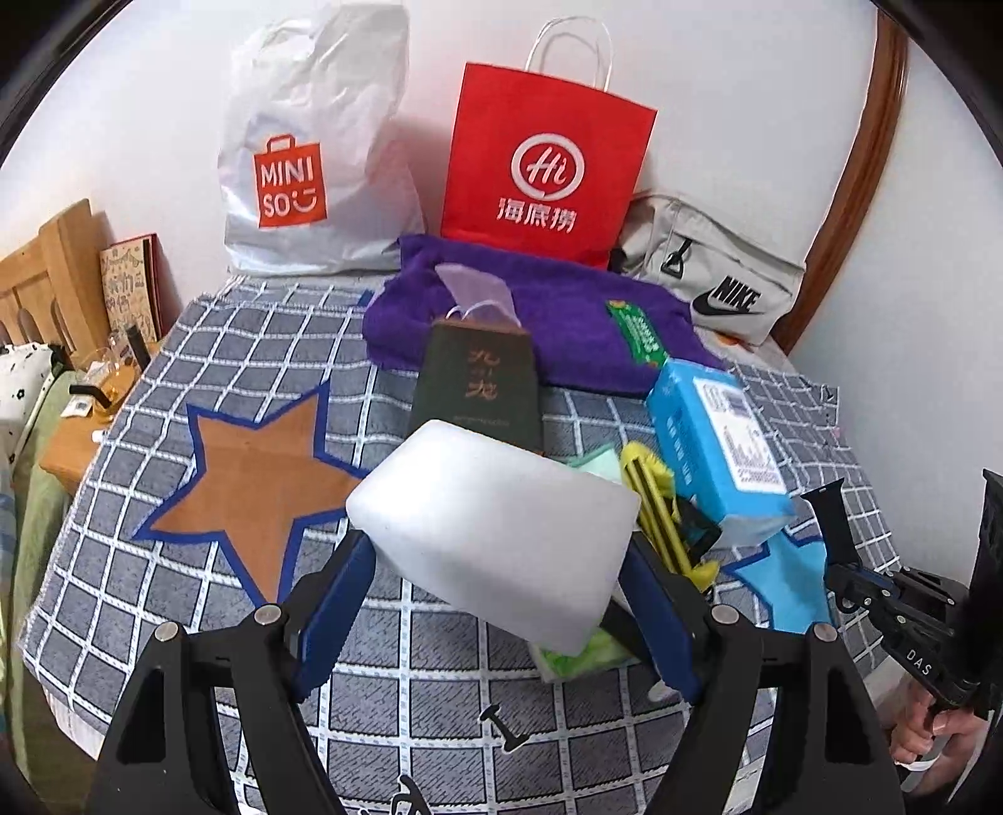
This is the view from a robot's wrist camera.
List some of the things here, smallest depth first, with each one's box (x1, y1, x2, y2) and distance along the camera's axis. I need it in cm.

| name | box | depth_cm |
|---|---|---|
| green plastic packet | [530, 629, 633, 681] | 18.0 |
| yellow cleaning brush | [620, 441, 719, 592] | 22.6 |
| book | [408, 320, 543, 453] | 24.1 |
| blue box | [646, 359, 796, 548] | 25.8 |
| red paper bag | [441, 63, 656, 269] | 36.7 |
| purple towel | [362, 235, 721, 397] | 38.8 |
| small green packet | [606, 300, 670, 369] | 41.7 |
| white nike bag | [620, 196, 804, 345] | 45.9 |

